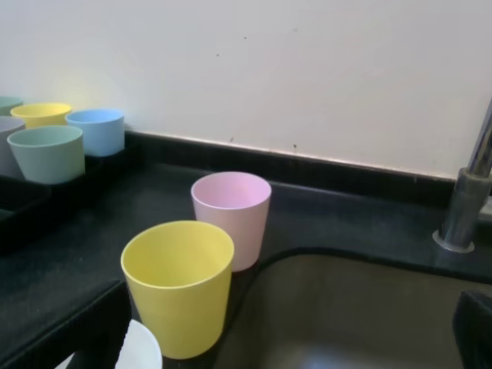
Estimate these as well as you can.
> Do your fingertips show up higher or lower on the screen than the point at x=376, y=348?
higher
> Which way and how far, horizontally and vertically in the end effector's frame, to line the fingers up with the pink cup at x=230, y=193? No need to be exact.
left 7 cm, then down 10 cm
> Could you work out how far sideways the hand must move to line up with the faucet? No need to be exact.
right 20 cm
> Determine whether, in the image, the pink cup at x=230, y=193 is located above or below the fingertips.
above
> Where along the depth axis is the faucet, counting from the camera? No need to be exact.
approx. 38 cm
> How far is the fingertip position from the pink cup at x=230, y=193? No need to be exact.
approx. 26 cm
